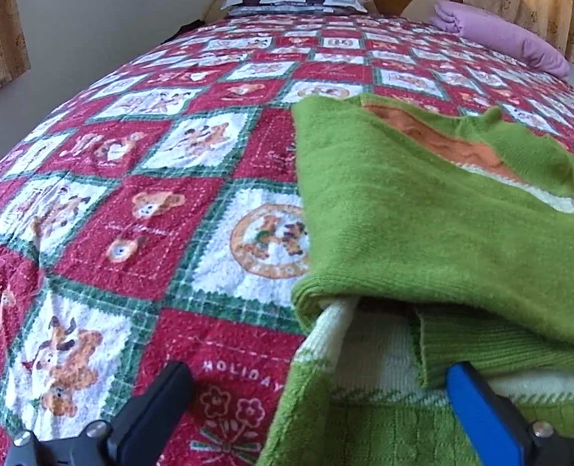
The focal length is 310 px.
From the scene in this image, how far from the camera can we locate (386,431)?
0.082 meters

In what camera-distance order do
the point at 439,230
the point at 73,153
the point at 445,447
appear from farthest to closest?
the point at 73,153 > the point at 439,230 > the point at 445,447

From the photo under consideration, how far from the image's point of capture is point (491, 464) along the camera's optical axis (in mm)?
52

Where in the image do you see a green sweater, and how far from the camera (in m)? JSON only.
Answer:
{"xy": [450, 215], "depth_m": 0.132}

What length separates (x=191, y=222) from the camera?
167 mm

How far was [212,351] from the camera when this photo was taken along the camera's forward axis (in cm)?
11.3

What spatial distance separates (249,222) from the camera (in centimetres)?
16.4

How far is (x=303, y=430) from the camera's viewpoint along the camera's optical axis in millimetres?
79

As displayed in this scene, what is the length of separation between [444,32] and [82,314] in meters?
1.291

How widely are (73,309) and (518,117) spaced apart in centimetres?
48.4

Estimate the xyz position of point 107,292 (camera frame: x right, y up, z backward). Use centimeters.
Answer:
(-9.2, -2.7, -13.6)

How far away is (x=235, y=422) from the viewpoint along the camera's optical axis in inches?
3.63

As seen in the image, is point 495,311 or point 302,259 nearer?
point 495,311

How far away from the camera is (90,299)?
0.133 metres

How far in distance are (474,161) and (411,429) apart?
196 mm

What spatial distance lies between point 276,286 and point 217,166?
10.8cm

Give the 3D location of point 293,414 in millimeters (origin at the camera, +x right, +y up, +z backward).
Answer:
(1, -54, -80)

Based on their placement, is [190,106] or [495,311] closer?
[495,311]
